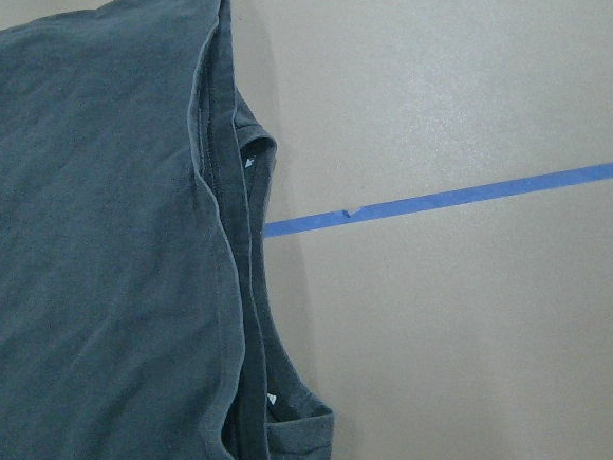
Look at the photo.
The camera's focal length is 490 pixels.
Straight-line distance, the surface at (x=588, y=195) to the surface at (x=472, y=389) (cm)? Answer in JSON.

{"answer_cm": 13.6}

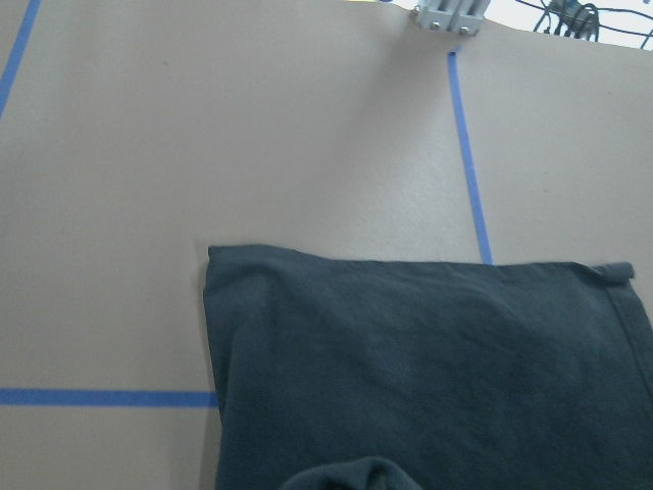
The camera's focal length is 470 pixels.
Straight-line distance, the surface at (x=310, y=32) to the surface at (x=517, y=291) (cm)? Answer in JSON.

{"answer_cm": 31.5}

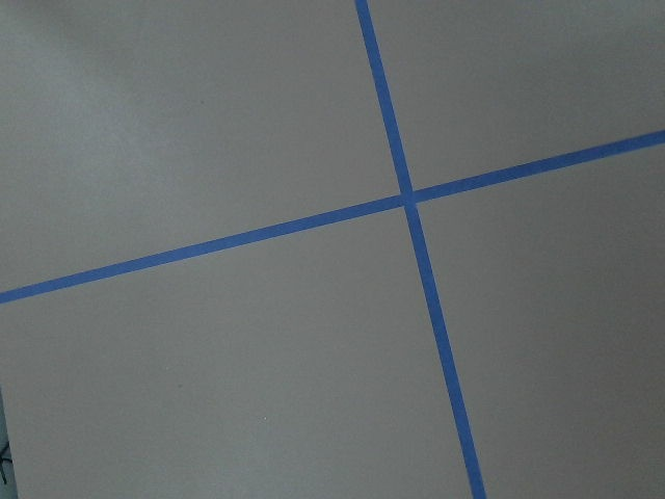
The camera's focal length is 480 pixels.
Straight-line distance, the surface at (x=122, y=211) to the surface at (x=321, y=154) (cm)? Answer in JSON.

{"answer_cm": 18.1}

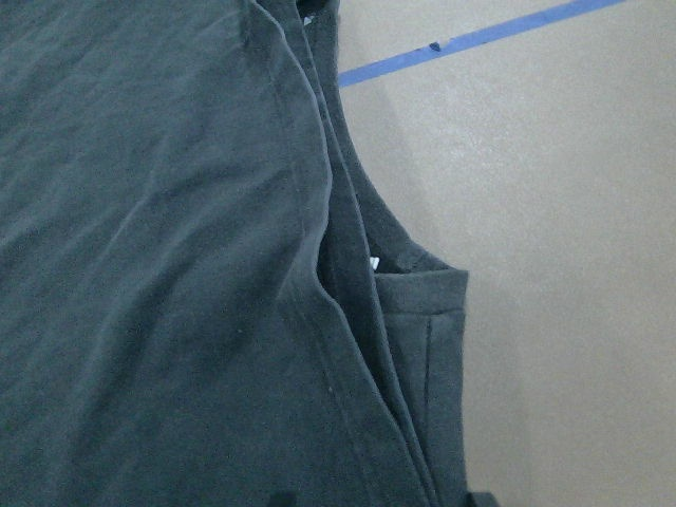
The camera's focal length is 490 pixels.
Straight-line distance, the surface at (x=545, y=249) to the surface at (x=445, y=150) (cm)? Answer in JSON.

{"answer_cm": 6.2}

